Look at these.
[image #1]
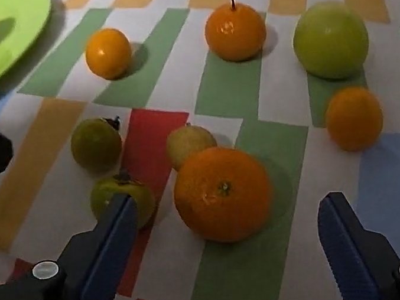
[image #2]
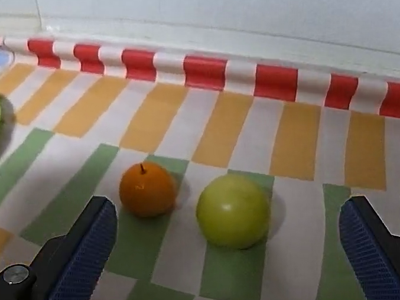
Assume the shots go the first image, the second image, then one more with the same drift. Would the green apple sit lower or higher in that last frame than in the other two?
Lower.
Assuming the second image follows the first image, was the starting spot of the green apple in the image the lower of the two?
No.
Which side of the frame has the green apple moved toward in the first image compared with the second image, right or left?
Right.
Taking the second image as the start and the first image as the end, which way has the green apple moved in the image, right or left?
Right.
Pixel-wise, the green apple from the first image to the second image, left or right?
Left.
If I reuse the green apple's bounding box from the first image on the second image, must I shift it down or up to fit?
Down.
